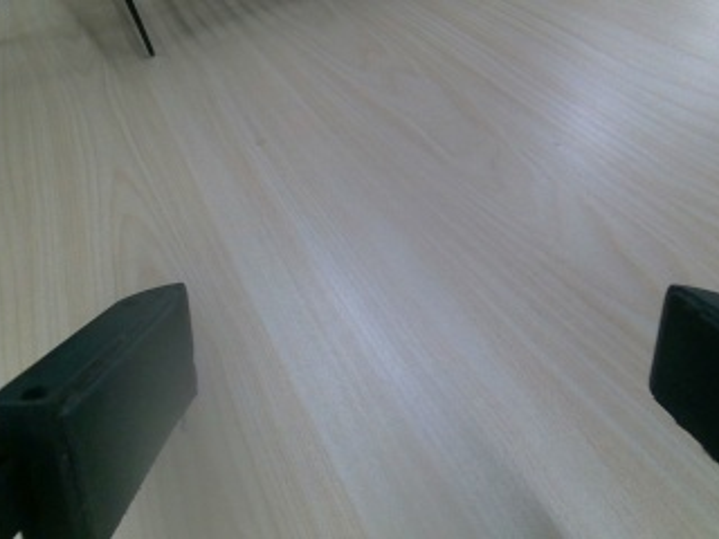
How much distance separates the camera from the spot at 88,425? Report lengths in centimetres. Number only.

6.3

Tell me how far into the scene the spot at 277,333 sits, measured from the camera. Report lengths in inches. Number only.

7.6

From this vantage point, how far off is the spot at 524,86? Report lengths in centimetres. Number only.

28.6

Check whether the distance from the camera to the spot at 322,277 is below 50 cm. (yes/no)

yes

